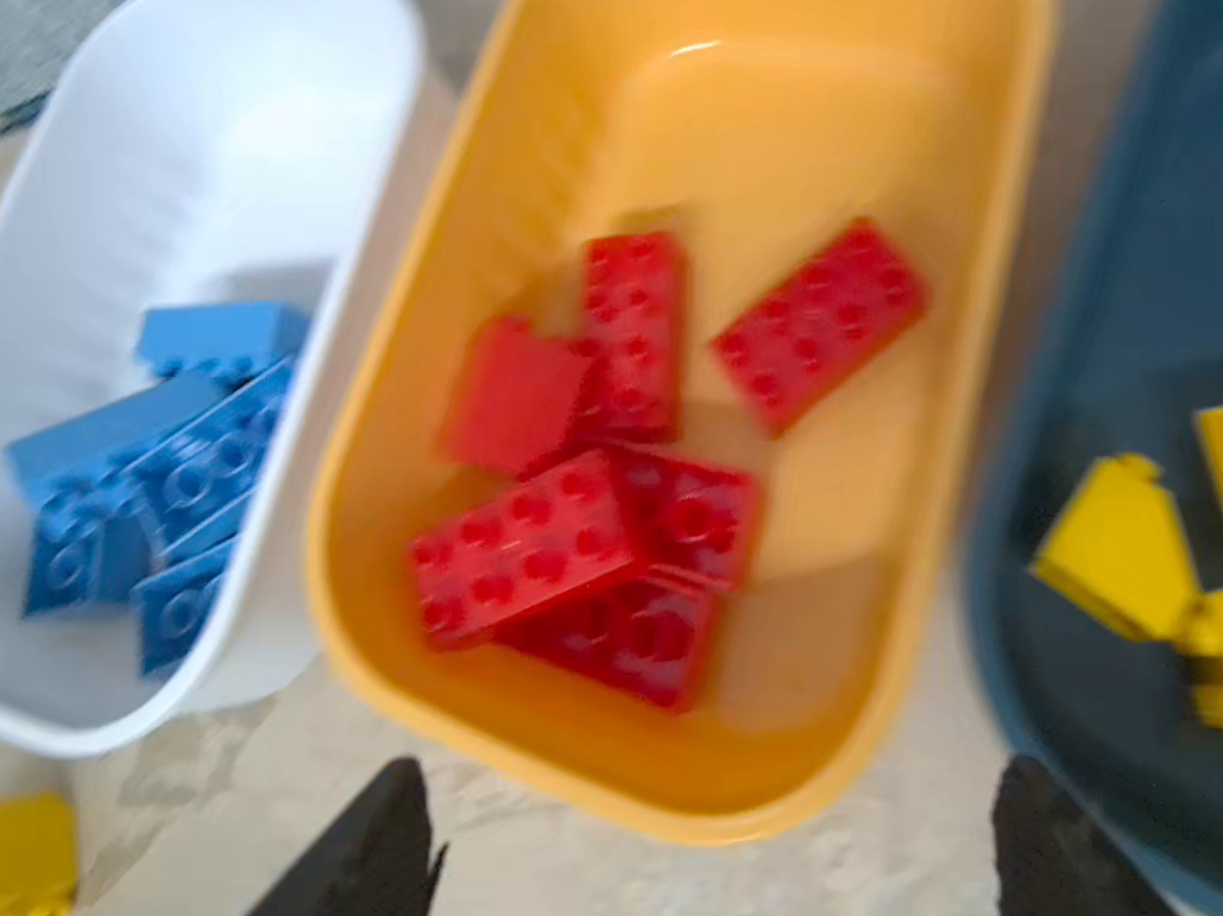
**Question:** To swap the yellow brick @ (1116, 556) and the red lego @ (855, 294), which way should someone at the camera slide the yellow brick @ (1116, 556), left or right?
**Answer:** Left.

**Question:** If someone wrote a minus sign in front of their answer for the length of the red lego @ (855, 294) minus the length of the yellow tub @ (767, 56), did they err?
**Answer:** No.

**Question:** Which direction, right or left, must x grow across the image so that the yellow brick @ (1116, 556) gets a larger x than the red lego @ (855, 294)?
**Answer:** Right.

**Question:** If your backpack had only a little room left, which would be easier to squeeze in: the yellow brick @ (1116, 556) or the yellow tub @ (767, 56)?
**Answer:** The yellow brick.

